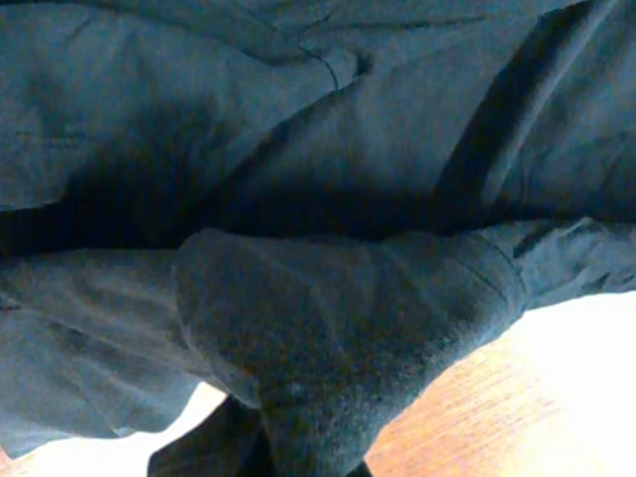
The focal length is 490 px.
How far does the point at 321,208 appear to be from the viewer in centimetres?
21.7

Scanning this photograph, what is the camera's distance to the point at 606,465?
29.7 cm

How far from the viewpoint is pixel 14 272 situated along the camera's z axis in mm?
180

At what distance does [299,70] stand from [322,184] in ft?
0.157

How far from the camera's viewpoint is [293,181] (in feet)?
0.692

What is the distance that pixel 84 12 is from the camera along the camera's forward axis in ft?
0.549

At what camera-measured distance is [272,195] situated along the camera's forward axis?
211 millimetres

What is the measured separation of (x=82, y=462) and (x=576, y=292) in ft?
0.852

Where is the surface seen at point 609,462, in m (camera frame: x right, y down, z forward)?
(0.176, 0.136, 0.296)

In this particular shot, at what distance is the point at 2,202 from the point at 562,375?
279 mm

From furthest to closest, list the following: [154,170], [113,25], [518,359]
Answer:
[518,359], [154,170], [113,25]

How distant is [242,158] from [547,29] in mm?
138

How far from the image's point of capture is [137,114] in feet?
0.612

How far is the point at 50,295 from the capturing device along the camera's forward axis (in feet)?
0.582

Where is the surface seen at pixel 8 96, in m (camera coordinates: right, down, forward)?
(-0.106, -0.048, 0.165)

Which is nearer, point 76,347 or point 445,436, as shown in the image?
point 76,347

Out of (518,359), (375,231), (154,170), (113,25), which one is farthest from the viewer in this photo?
(518,359)

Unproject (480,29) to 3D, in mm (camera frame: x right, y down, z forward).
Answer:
(66, -85, 203)

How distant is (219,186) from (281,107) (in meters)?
0.042

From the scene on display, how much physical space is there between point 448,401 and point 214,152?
177mm

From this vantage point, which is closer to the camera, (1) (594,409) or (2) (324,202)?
(2) (324,202)

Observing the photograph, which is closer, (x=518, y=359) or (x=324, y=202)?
(x=324, y=202)

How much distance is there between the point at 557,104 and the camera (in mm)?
220
